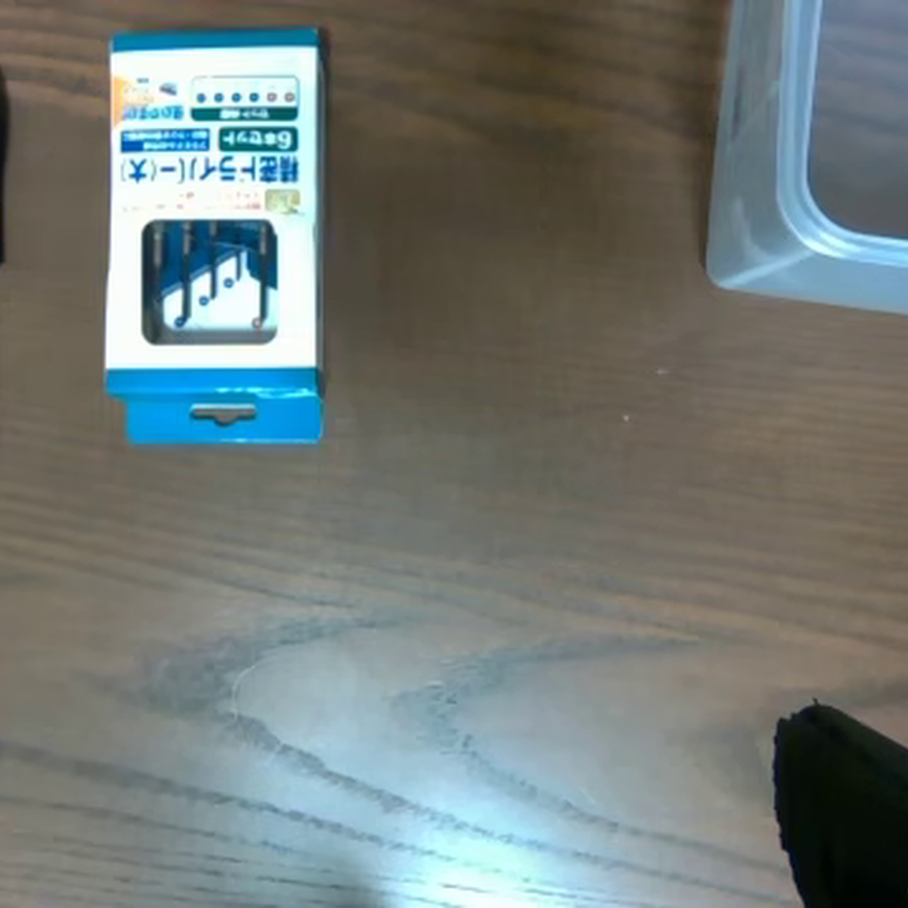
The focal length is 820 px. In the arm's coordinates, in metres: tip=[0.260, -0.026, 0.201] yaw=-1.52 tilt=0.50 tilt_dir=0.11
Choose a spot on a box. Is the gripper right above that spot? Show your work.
Box: pixel (215, 89)
Where the gripper would land: (397, 568)
Gap right in the picture ≈ -0.066 m
Gap up in the picture ≈ 0.173 m
Picture right, in the arm's axes = (cos(yaw), sin(yaw)) = (cos(-1.52), sin(-1.52)) = (0.051, -0.999)
Picture up, in the arm's axes = (-sin(yaw), cos(yaw)) = (0.999, 0.051)
Move = gap right · picture right + gap up · picture up = -0.066 · (0.051, -0.999) + 0.173 · (0.999, 0.051) = (0.169, 0.075) m
New position = tip + move = (0.260, -0.026) + (0.169, 0.075) = (0.429, 0.049) m
Distance to move = √(0.169² + 0.075²) = 0.185 m
Lined up (within 0.02 m)? 0.185 ≥ 0.02, so no
